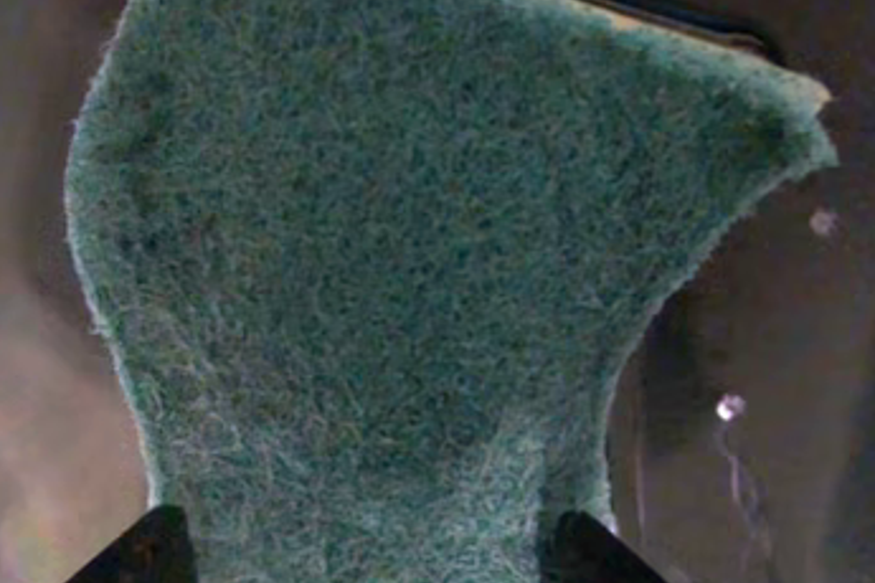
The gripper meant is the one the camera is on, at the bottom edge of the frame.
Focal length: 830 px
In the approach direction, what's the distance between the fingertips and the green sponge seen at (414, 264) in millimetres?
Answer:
22 mm
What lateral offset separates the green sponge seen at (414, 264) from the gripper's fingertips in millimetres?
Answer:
Right by 7 mm
